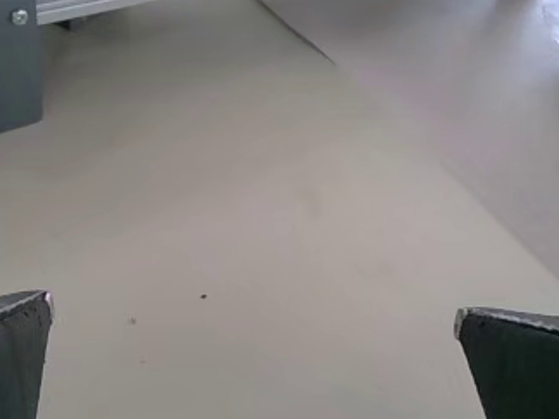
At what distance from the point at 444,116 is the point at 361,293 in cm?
16.5

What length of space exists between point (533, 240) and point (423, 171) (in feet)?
0.210

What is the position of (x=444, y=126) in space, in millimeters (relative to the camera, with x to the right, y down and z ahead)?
(92, -46, 404)

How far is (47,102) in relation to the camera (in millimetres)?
340

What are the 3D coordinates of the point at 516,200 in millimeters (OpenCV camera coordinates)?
(120, -3, 362)

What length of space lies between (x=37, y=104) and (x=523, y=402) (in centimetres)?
28.2

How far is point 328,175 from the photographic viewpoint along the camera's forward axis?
1.136 feet

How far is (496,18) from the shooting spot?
1.738ft

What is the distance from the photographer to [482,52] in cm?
48.3

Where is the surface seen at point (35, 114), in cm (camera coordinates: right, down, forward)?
(-11.5, -4.5, 32.0)

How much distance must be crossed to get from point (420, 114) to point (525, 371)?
333 millimetres

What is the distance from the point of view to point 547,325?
8.4 centimetres

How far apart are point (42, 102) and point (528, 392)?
0.927 ft

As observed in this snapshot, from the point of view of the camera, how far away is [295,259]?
0.294 m

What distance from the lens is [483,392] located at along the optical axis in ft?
0.325

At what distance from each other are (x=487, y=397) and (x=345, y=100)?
0.317m

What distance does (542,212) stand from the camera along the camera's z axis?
35.8 cm

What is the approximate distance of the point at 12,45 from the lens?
0.293 m
